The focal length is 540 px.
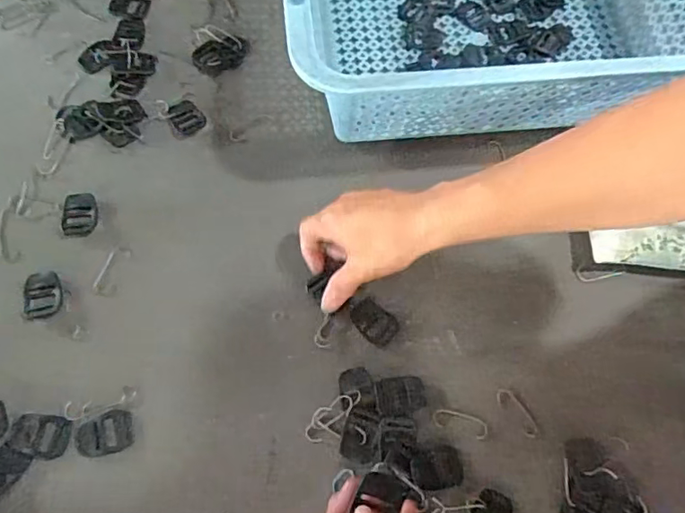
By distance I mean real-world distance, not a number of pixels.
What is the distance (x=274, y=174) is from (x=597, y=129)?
0.274m

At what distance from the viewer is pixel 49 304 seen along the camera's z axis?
43.3 centimetres

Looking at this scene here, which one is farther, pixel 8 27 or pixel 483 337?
pixel 8 27

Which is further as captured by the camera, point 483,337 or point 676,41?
point 676,41

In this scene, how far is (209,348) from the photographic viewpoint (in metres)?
0.427

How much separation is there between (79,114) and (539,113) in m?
0.416

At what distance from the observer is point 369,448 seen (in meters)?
0.399

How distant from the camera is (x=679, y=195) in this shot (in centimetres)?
29.6

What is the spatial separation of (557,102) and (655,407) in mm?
263

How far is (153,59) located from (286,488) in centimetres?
40.6

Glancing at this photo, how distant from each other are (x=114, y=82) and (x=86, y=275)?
191mm

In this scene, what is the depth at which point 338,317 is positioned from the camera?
1.433 ft

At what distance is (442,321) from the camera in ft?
1.453

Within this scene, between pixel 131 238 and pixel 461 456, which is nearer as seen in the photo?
pixel 461 456

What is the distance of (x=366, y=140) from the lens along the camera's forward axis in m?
0.499

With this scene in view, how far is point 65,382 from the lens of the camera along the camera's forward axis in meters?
0.412

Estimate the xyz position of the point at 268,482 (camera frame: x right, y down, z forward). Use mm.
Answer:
(-54, 164, 394)

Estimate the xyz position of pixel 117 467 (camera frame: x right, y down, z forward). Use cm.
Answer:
(-16.3, 15.3, 39.3)

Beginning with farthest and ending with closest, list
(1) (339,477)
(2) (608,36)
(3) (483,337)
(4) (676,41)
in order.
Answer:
(2) (608,36) → (4) (676,41) → (3) (483,337) → (1) (339,477)

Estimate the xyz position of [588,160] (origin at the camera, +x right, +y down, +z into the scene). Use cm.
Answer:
(14.1, -5.5, 31.0)

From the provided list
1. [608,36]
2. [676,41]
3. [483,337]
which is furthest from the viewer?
[608,36]

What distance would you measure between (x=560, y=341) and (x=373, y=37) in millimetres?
346

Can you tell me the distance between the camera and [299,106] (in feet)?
1.700
